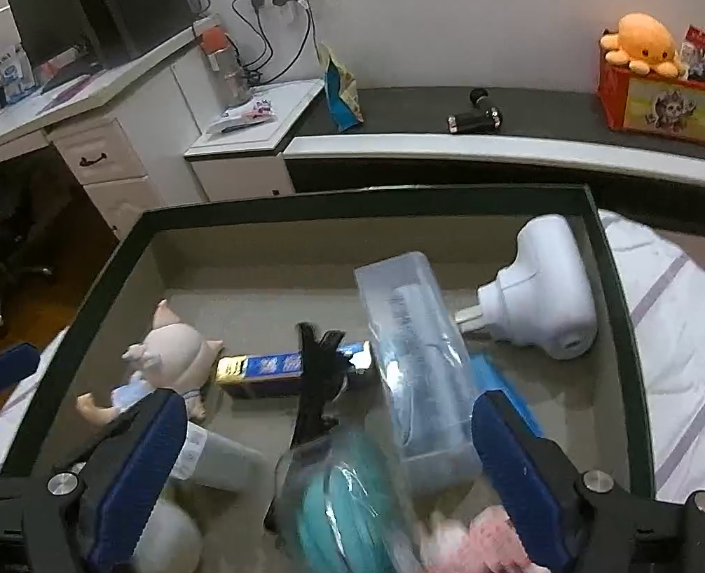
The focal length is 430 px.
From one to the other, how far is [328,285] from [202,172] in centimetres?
99.9

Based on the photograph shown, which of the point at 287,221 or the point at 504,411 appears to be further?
the point at 287,221

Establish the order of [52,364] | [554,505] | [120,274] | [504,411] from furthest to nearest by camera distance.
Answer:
[120,274] → [52,364] → [504,411] → [554,505]

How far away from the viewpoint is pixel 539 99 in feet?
3.196

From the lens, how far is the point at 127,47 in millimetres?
900

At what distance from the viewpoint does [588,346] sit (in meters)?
0.181

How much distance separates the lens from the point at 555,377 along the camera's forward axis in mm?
192

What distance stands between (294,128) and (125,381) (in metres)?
0.950

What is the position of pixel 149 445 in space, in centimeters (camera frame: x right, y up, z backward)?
(-4.4, -3.5, -8.3)

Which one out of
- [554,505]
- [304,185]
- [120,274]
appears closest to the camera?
[554,505]

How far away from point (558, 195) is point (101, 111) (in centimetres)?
101.0

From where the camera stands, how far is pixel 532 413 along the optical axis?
0.597 feet

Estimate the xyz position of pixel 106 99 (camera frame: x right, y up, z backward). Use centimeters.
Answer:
(-56.4, 43.6, -81.8)

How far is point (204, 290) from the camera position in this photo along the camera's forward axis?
0.281m

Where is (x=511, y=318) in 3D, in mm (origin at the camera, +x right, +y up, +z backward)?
(72, -14, -187)

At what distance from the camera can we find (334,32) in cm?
107.6

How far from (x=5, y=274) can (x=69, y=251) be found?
1.129 feet

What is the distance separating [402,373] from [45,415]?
19.0 cm

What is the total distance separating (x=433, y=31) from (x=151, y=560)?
3.972ft

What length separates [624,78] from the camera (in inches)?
28.88

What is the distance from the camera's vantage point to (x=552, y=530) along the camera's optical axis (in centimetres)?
6.4

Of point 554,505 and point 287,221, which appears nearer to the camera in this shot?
point 554,505

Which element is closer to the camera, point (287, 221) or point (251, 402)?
point (251, 402)
